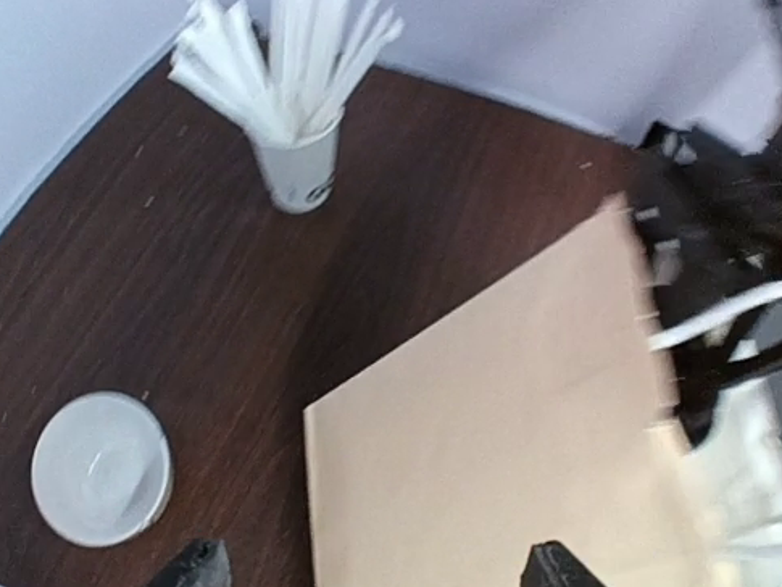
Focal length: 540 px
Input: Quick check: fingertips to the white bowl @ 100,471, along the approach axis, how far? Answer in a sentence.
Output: To be level with the white bowl @ 100,471, the gripper must still advance 232 mm.
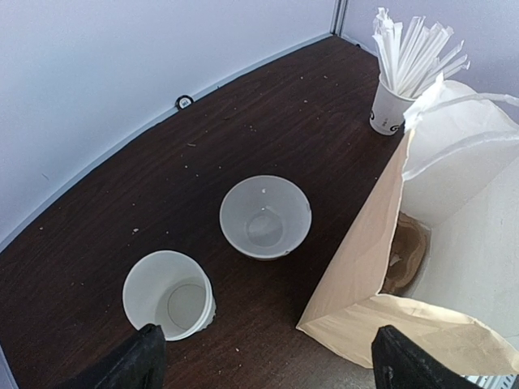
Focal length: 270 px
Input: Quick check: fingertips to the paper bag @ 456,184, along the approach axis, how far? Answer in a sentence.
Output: To be level with the paper bag @ 456,184, the gripper must still advance 189 mm.
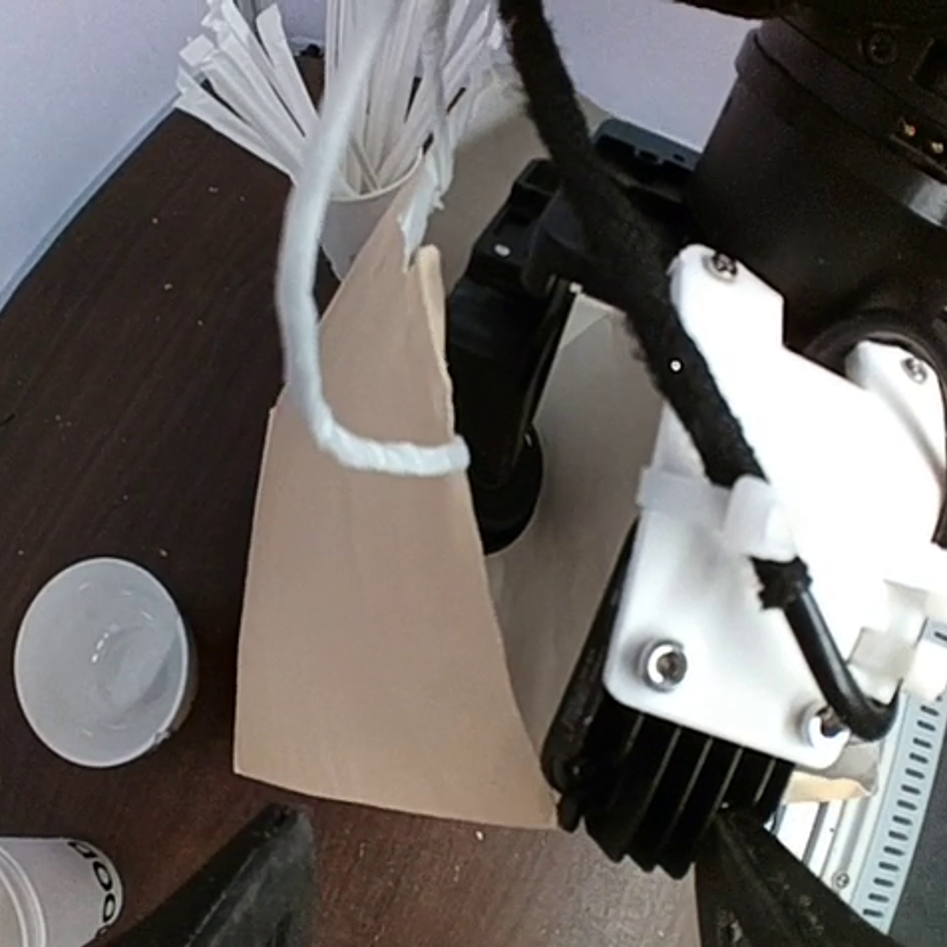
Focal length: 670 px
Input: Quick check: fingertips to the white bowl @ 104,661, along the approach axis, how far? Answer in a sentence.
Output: To be level with the white bowl @ 104,661, the gripper must still advance 217 mm.
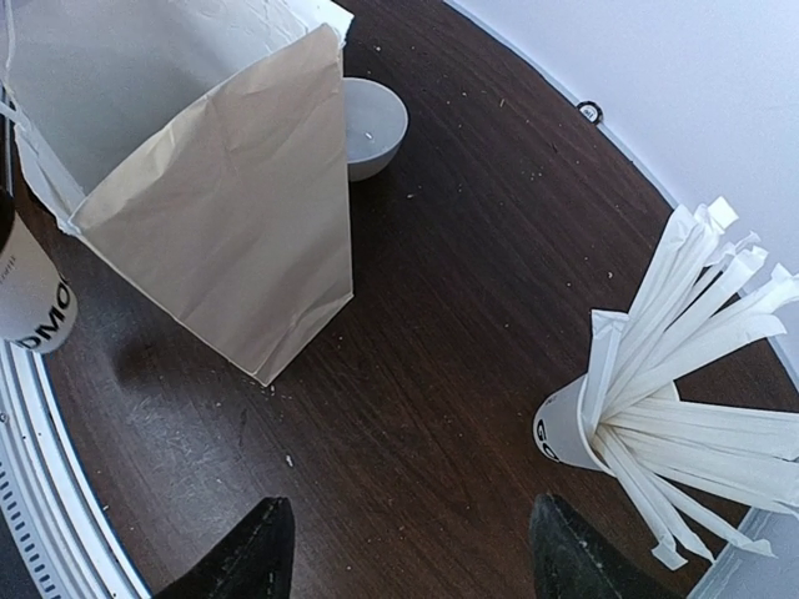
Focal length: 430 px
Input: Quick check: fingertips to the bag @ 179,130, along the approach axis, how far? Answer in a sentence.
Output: To be level with the bag @ 179,130, the gripper must still advance 53 mm.
